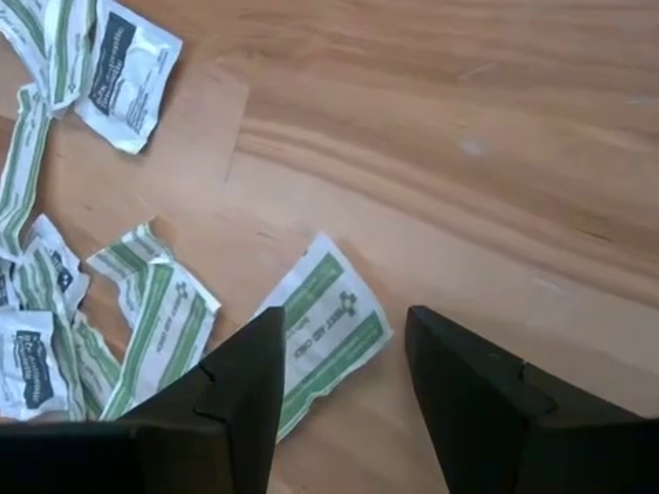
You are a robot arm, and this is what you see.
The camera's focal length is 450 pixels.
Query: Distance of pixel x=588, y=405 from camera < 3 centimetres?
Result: no
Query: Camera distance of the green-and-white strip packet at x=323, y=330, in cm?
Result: about 12.0 centimetres
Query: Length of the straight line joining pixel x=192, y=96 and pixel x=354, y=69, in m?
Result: about 0.061 metres
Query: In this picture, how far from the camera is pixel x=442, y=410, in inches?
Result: about 3.4 inches
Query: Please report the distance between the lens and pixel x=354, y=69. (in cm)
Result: about 11.7 centimetres
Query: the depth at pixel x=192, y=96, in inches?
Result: about 5.8 inches
